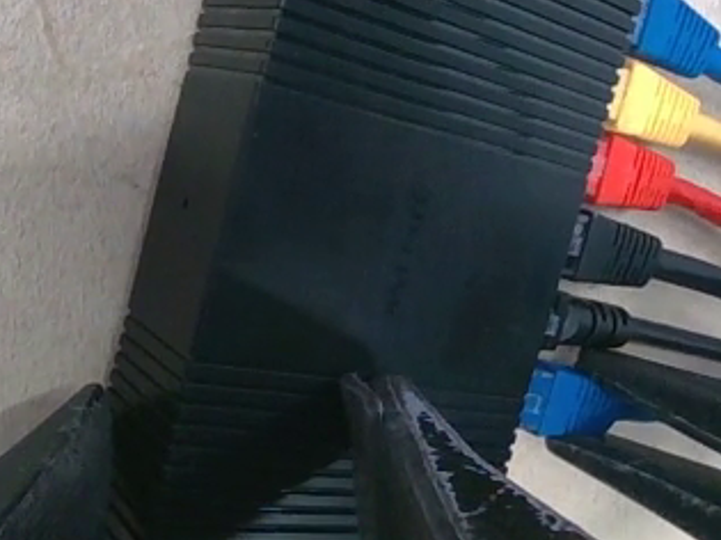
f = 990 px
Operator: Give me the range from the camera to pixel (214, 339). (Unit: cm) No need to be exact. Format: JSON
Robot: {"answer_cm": 14}
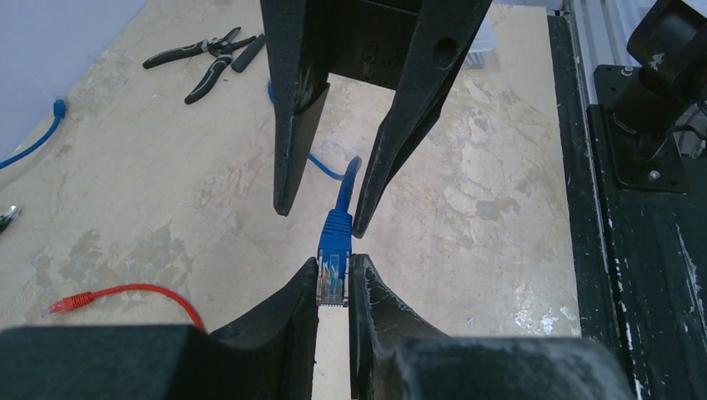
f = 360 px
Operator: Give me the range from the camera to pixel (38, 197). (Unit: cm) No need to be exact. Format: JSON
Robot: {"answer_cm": 43}
